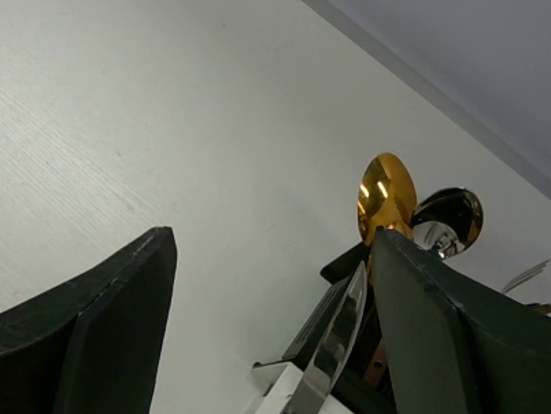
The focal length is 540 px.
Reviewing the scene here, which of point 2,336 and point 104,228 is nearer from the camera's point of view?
point 2,336

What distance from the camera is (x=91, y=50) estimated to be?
50.2 centimetres

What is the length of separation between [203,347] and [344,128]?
0.827 ft

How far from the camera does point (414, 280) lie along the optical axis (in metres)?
0.104

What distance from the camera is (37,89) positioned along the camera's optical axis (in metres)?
0.476

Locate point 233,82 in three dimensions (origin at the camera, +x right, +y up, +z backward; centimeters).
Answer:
(-4.1, 12.3, -52.9)

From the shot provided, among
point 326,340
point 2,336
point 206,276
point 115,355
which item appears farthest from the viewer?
point 206,276

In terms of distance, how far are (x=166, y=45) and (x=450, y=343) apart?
494 mm

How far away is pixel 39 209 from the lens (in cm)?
44.6

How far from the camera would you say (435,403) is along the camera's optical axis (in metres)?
0.092

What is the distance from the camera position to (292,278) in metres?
0.483

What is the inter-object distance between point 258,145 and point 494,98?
260 mm

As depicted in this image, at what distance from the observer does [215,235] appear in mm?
477

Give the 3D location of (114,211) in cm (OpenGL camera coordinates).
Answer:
(-13.7, -0.4, -46.1)

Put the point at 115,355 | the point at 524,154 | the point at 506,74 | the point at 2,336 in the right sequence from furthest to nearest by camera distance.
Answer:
the point at 524,154, the point at 506,74, the point at 115,355, the point at 2,336

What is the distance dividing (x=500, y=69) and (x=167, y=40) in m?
0.335

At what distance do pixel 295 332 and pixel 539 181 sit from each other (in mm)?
325

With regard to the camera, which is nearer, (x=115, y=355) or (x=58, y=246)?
(x=115, y=355)

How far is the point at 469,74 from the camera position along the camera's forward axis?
563mm

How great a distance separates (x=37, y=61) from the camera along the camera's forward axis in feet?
1.590

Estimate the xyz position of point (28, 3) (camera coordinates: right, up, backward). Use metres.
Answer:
(-0.238, 0.195, -0.500)

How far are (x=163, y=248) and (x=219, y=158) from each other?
0.369 metres
